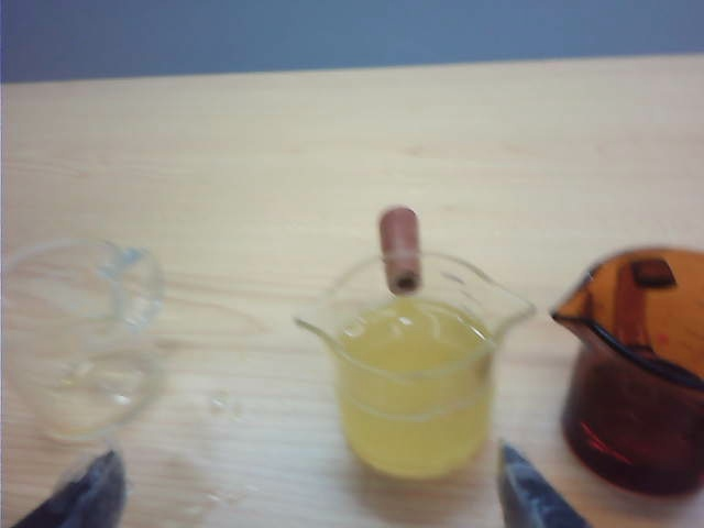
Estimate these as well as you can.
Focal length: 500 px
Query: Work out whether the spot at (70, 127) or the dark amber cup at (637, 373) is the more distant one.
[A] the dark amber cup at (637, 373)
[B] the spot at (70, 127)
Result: [B] the spot at (70, 127)
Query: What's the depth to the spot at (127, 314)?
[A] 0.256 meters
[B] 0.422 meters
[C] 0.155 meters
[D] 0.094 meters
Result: [A] 0.256 meters
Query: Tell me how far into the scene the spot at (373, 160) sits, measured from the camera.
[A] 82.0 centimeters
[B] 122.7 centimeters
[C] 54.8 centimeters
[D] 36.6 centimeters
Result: [D] 36.6 centimeters
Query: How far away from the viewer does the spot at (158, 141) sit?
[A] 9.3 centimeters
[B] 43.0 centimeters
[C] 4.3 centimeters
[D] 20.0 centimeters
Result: [B] 43.0 centimeters
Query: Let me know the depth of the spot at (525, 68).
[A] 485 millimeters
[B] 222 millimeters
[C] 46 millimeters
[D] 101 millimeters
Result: [A] 485 millimeters
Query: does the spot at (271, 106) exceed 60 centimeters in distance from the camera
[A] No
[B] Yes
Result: [A] No
